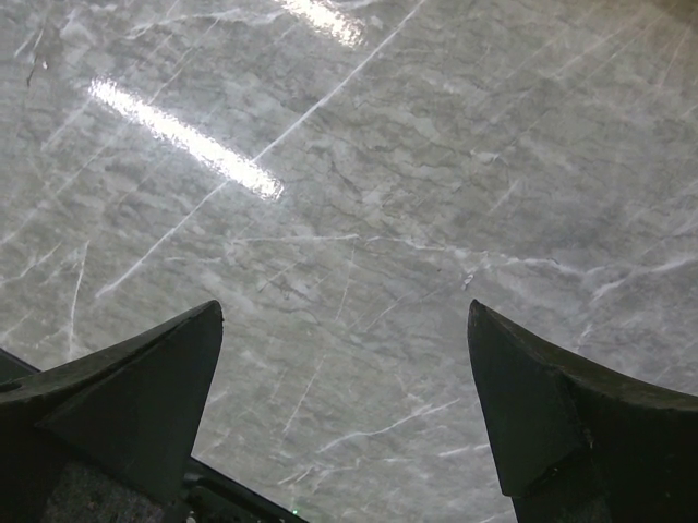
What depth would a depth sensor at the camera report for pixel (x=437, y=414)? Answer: 0.338 metres
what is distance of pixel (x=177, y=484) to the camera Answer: 0.114 metres
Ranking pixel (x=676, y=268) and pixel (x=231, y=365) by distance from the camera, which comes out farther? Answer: Pixel (x=231, y=365)
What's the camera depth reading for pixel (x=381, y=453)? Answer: 0.359 metres
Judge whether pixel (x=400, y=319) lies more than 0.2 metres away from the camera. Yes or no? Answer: Yes
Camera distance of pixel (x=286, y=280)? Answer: 0.320 metres
